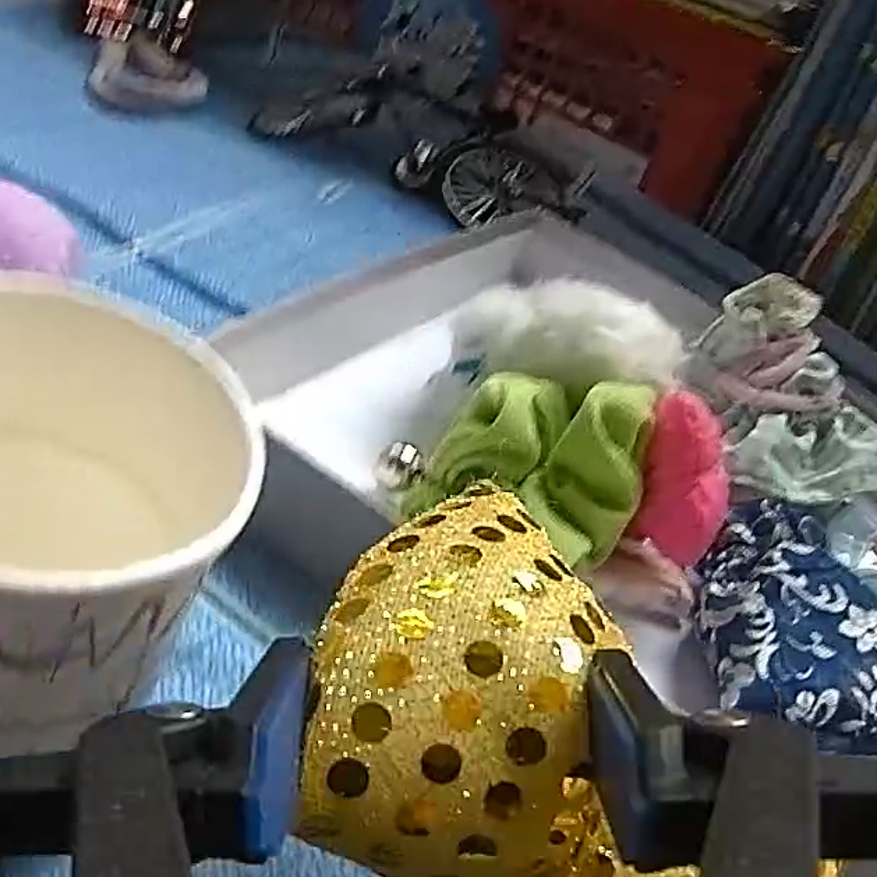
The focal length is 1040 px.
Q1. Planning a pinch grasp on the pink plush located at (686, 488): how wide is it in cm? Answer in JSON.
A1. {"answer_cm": 2.5}

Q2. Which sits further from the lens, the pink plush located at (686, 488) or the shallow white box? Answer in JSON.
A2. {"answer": "shallow white box"}

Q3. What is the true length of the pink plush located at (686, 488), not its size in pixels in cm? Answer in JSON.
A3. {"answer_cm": 4.3}

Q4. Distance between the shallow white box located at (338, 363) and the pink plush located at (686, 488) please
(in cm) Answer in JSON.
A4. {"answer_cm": 13.1}

